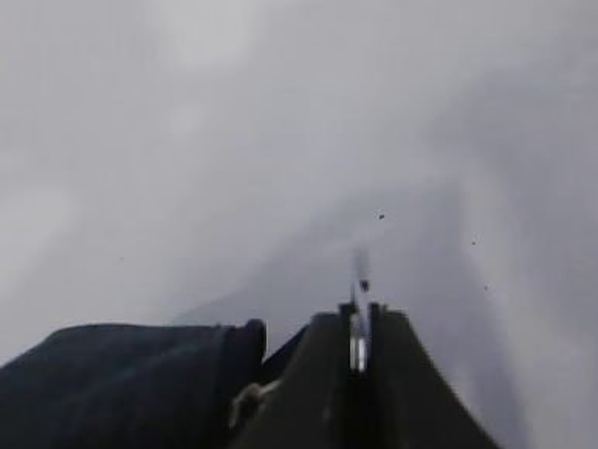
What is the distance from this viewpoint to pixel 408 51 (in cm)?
29.4

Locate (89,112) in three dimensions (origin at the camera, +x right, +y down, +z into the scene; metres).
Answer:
(-0.083, -0.045, 0.309)

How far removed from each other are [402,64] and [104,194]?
125 mm

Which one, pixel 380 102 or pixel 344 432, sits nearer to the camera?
pixel 344 432

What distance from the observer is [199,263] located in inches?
11.28

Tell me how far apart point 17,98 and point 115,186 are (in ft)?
0.189

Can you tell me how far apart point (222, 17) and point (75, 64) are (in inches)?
2.45

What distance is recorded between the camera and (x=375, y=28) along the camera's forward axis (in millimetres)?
299

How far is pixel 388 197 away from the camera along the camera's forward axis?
0.280 m

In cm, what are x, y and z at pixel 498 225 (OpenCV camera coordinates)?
(7.2, 0.0, 27.1)

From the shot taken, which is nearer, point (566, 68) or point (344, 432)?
point (344, 432)

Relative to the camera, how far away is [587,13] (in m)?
0.286

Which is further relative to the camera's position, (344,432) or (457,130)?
(457,130)

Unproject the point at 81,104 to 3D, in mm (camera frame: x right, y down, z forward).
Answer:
(-86, -48, 310)

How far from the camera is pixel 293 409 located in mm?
89

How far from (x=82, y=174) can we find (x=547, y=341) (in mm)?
185

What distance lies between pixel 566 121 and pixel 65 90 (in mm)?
196

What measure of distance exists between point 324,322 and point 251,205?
178mm

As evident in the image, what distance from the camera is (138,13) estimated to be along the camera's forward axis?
317mm

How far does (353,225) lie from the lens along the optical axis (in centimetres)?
28.1

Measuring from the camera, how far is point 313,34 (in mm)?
303
